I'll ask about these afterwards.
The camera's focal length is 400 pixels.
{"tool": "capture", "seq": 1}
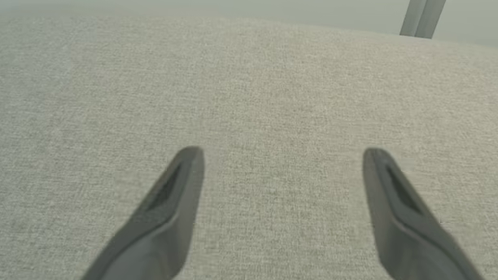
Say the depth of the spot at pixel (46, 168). 226 millimetres
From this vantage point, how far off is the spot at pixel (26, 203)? 207 millimetres
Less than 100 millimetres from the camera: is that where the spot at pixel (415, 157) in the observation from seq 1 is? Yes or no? No
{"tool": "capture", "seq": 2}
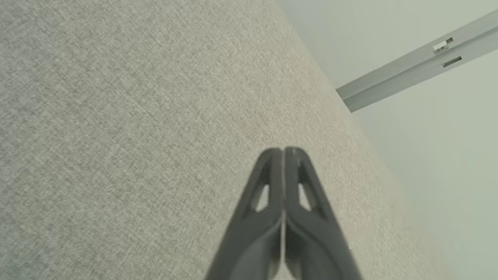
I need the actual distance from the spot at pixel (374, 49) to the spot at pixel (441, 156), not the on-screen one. 281 millimetres
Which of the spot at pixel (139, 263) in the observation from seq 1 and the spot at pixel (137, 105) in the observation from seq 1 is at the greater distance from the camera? The spot at pixel (137, 105) in the observation from seq 1
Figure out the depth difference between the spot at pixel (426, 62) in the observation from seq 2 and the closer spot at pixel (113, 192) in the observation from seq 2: 541 millimetres
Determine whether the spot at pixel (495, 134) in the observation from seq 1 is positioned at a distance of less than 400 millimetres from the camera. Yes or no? Yes
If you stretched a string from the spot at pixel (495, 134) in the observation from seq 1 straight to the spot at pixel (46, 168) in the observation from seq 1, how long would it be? 298 millimetres
